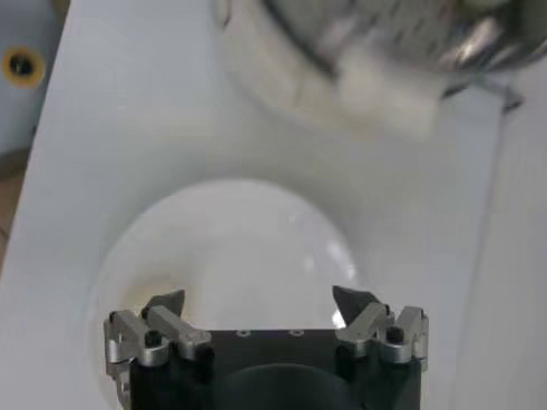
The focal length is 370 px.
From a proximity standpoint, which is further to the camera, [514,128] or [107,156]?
[514,128]

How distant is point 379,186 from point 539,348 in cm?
26.8

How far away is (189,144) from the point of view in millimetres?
411

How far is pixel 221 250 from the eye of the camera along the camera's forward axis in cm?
41.4

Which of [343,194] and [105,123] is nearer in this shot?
[105,123]

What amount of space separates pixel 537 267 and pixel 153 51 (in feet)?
1.741

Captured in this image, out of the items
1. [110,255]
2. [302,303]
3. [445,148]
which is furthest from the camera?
[445,148]

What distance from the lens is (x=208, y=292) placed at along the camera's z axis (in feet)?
1.345

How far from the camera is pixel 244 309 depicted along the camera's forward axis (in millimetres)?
424

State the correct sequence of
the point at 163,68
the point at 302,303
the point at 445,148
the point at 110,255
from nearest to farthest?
the point at 110,255
the point at 163,68
the point at 302,303
the point at 445,148

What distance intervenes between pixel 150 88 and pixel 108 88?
4.4cm

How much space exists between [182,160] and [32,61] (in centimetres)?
64.7

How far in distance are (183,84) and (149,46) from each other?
2.11 inches

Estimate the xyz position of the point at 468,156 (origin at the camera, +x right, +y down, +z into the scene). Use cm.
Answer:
(27.5, -6.8, 54.3)

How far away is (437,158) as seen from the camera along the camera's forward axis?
0.525m

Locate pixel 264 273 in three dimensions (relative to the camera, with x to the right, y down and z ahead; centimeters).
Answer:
(-1.1, 8.1, 43.2)

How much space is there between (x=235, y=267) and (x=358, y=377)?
0.290 m

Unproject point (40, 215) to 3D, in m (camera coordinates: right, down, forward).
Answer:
(-0.239, 0.011, 0.357)

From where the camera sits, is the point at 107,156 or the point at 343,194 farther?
the point at 343,194

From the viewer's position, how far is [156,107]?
399 millimetres

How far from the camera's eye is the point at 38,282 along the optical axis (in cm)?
35.4

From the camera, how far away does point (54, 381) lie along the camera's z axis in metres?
0.356

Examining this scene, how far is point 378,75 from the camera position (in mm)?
258
